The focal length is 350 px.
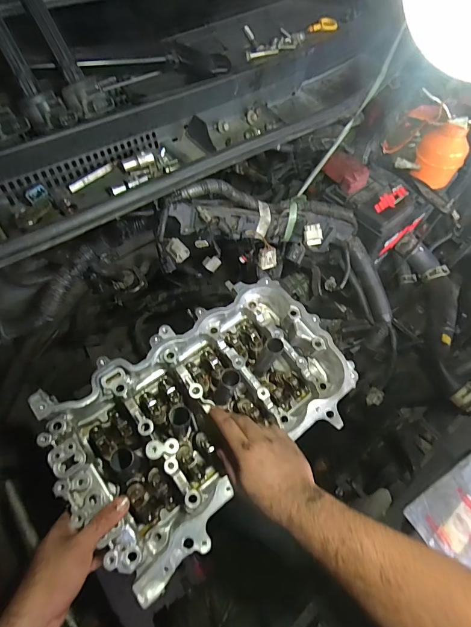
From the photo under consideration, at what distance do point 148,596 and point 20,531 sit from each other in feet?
1.015

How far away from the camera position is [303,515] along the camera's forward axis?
351mm

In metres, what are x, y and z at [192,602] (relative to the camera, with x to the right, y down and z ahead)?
(-0.097, 0.653, 0.780)

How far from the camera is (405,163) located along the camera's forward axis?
561 mm

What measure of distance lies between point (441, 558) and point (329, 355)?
300mm

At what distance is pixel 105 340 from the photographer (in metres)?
1.001

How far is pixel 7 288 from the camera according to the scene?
0.594 m

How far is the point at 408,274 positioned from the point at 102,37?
651mm

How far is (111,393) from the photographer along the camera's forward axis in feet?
1.573

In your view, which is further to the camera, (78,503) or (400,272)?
(400,272)

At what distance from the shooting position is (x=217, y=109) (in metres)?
0.466

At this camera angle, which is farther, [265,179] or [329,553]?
[265,179]

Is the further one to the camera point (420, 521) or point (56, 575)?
point (420, 521)

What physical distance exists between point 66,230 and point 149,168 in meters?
0.132

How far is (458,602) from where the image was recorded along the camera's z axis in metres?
0.249

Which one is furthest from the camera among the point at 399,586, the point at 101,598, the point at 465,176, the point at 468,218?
the point at 468,218

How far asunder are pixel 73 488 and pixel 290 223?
0.479 m

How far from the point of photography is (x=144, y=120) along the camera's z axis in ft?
1.408

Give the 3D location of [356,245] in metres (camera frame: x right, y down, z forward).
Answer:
(0.205, -0.115, 0.584)

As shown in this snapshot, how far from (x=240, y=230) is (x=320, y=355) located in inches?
9.45

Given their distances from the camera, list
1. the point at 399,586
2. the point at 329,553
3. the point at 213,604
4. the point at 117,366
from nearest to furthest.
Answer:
the point at 399,586, the point at 329,553, the point at 117,366, the point at 213,604

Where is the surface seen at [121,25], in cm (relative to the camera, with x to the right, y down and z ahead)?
(-15.8, -39.9, 47.9)

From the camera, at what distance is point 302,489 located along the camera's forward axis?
372mm
